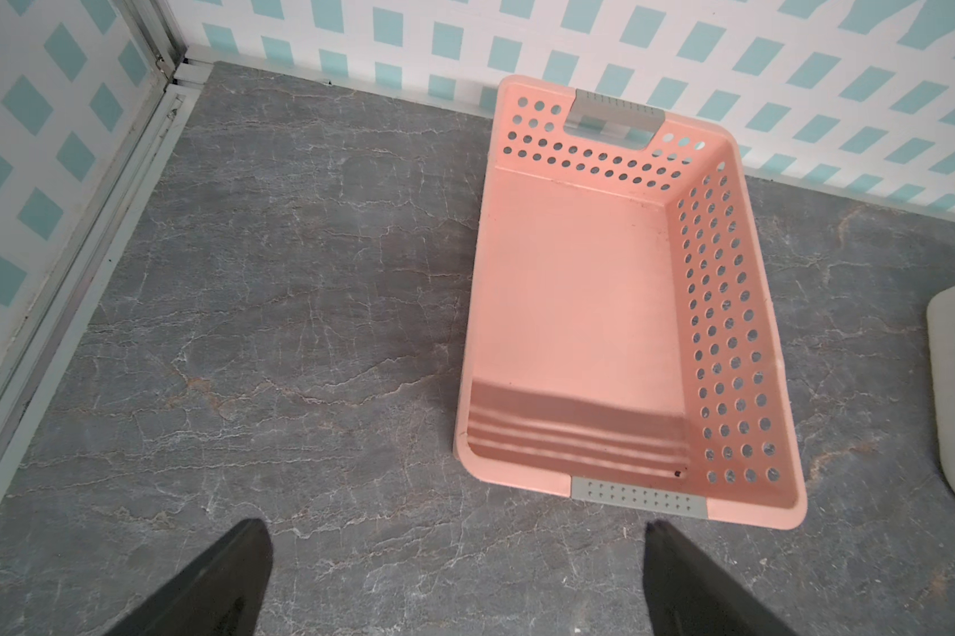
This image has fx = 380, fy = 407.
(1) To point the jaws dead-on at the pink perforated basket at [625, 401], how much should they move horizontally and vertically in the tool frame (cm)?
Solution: You'd move 14.5 cm right and 10.5 cm down.
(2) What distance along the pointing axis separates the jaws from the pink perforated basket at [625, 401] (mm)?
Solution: Roughly 193 mm ahead of the tips.
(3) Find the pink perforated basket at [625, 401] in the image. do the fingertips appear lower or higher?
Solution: The fingertips are lower in the image.
